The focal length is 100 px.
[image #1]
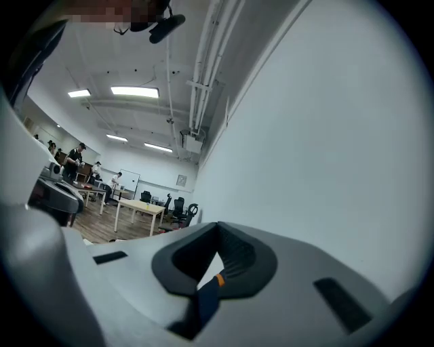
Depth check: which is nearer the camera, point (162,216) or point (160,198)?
point (162,216)

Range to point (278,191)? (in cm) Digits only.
27

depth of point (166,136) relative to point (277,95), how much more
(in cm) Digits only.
361

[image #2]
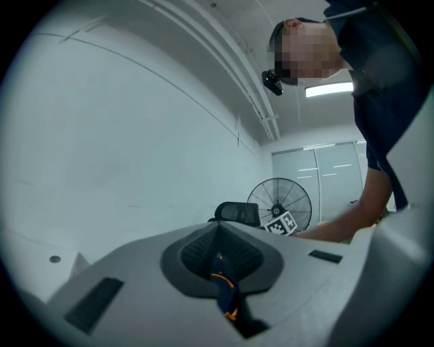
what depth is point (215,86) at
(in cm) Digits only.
133

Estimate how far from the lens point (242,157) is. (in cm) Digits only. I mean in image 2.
172

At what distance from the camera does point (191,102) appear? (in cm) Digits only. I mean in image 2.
93

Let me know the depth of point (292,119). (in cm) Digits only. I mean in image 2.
238

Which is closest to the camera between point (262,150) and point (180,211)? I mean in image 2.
point (180,211)

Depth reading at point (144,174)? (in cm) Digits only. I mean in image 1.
444

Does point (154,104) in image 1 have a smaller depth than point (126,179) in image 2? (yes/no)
No.

